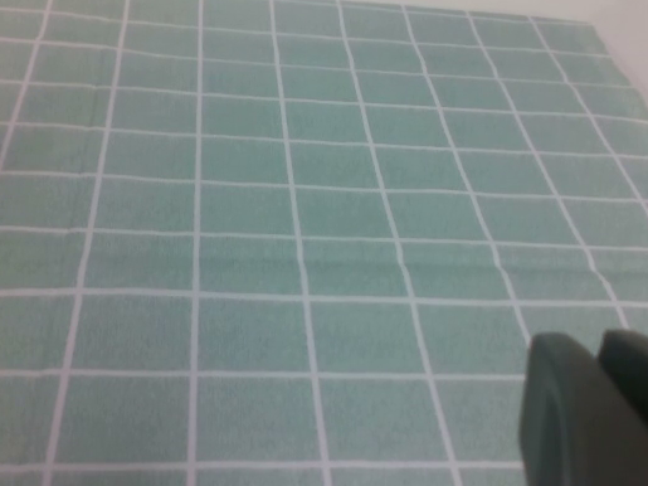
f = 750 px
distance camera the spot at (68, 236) roughly 15.4 inches
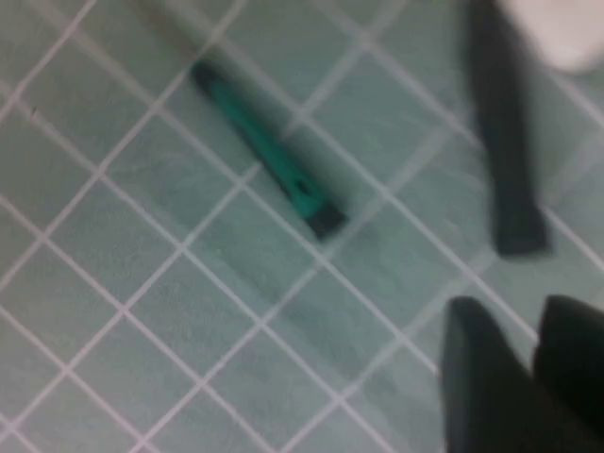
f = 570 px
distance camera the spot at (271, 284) roughly 10.0 inches
